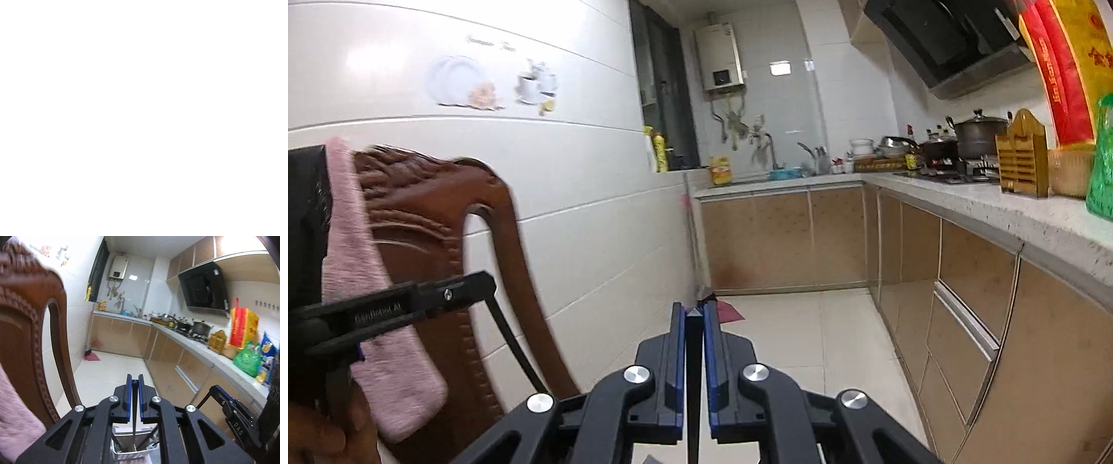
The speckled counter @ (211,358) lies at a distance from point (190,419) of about 75.4 cm.
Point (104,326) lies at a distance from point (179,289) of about 169.2 cm.
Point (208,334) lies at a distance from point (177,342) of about 41.6 cm.
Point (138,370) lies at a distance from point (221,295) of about 168.4 cm.
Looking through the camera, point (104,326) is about 200.0 cm away.
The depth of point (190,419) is 6.0 cm.
